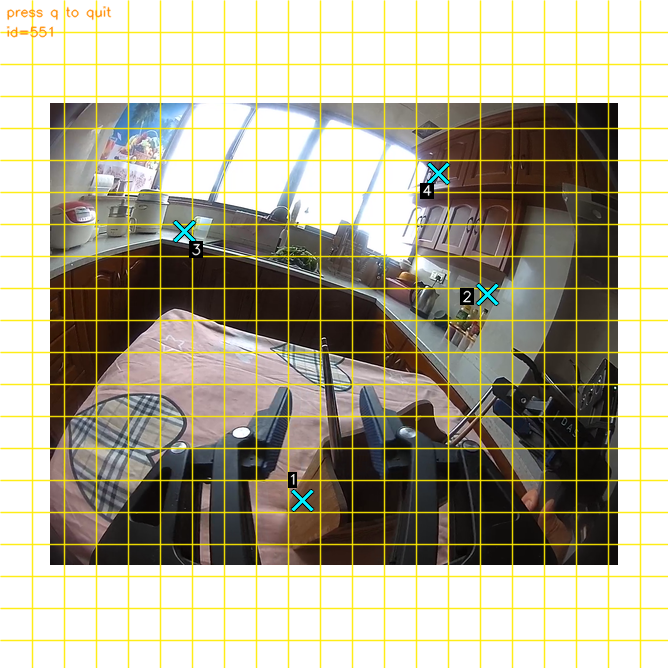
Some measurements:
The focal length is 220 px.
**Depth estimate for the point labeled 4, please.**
Approximately 1089 mm

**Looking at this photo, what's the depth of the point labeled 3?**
Approximately 1430 mm

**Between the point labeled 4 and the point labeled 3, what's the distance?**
Approximately 2051 mm

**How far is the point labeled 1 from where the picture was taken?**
Approximately 162 mm

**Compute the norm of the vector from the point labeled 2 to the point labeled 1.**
Approximately 1435 mm

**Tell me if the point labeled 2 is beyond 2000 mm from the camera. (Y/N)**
N

